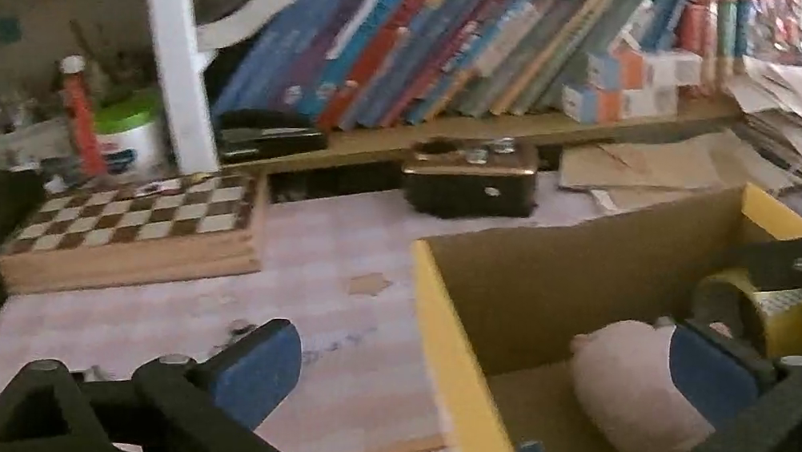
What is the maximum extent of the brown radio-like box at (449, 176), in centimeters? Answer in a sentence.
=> The actual length of the brown radio-like box at (449, 176) is close to 13.1 centimeters.
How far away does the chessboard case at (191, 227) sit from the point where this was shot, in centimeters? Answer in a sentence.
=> The chessboard case at (191, 227) appears at a camera distance of 49.9 centimeters.
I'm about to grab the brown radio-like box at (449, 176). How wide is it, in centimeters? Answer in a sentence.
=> To fit around the brown radio-like box at (449, 176), the fingers should spread 7.8 centimeters.
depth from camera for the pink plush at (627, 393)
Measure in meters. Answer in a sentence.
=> The distance between the lens and the pink plush at (627, 393) is 0.297 meters.
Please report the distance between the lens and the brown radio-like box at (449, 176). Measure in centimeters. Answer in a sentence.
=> From the viewpoint of this photo, the brown radio-like box at (449, 176) is 58.7 centimeters away.
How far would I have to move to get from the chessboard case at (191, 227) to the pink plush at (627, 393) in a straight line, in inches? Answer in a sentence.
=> The segment joining the chessboard case at (191, 227) and the pink plush at (627, 393) has a length of 15.8 inches.
